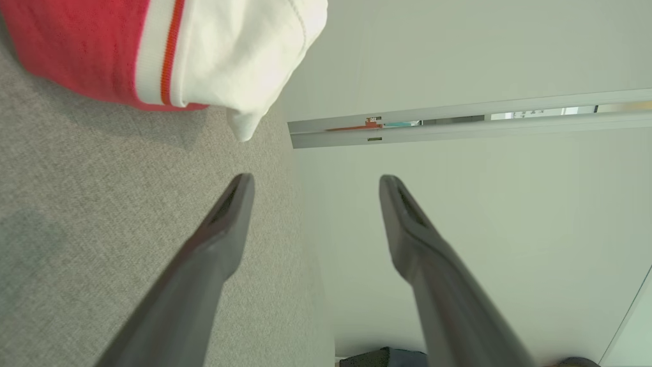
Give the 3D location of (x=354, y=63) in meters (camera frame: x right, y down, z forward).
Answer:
(0.063, -0.263, 0.677)

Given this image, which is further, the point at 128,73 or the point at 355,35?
the point at 355,35

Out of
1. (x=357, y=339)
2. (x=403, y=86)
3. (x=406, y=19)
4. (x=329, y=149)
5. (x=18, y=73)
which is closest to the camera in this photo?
(x=18, y=73)

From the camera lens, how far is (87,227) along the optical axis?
0.435 ft

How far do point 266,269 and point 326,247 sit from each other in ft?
2.22

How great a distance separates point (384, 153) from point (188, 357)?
755 millimetres

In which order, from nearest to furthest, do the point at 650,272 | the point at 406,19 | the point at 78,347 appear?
the point at 78,347
the point at 406,19
the point at 650,272

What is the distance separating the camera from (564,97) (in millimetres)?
666

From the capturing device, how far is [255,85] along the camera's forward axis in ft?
0.43

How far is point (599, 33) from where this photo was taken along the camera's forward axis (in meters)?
0.59

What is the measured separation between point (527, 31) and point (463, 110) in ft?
0.61

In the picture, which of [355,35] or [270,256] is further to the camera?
[355,35]

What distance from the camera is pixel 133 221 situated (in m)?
0.16

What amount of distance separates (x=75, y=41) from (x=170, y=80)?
0.03 metres

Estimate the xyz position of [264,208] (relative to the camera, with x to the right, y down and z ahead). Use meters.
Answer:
(-0.063, 0.026, 0.318)

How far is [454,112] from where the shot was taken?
0.71 m

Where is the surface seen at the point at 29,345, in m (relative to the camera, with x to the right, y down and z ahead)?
(-0.115, 0.064, 0.111)

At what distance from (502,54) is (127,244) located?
2.379ft

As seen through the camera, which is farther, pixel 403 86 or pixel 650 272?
pixel 650 272

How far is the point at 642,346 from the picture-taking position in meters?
1.04

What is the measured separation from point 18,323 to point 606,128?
0.94 metres

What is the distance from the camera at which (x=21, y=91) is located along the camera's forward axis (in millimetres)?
104

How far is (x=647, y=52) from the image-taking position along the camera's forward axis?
1.962 ft
